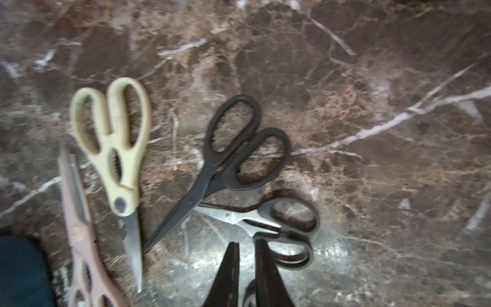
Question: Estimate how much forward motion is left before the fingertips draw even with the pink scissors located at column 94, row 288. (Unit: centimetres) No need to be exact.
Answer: 4 centimetres more.

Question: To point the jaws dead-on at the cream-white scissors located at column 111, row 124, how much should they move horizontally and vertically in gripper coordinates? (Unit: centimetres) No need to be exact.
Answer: You'd move 13 centimetres to the left and 4 centimetres up.

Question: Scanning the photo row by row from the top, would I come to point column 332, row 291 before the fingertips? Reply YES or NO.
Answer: NO.

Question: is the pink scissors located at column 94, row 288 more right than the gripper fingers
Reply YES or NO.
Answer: NO.

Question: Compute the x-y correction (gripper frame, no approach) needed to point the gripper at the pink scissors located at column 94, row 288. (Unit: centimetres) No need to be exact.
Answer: The in-plane displacement from the gripper axis to the pink scissors located at column 94, row 288 amounts to 16 centimetres to the left and 12 centimetres down.

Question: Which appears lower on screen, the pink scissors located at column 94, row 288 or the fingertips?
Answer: In the image, the pink scissors located at column 94, row 288 appears lower than the fingertips.

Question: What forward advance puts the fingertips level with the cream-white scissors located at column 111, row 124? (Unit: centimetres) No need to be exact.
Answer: The cream-white scissors located at column 111, row 124: 9 centimetres.

